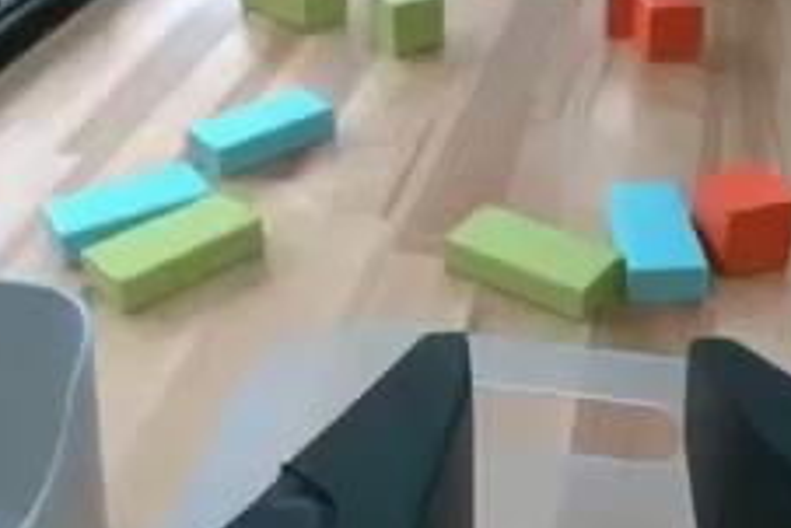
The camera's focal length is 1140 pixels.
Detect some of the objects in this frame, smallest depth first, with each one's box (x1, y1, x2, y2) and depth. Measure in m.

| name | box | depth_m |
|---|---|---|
| green block | [444, 206, 623, 318] | 0.408 |
| green block | [80, 196, 262, 311] | 0.410 |
| blue block | [606, 182, 710, 304] | 0.433 |
| blue block | [46, 161, 206, 266] | 0.437 |
| blue block | [189, 91, 336, 175] | 0.491 |

